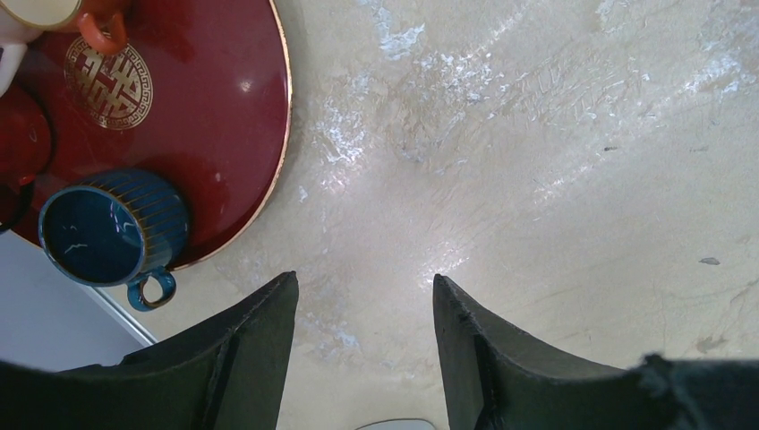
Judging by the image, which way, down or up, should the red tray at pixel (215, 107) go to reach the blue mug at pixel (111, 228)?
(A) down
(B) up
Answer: A
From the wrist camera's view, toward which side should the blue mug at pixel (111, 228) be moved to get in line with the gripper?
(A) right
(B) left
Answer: A
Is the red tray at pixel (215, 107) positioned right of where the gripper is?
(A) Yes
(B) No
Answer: B
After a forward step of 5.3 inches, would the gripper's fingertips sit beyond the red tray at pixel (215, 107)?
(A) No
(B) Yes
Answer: A
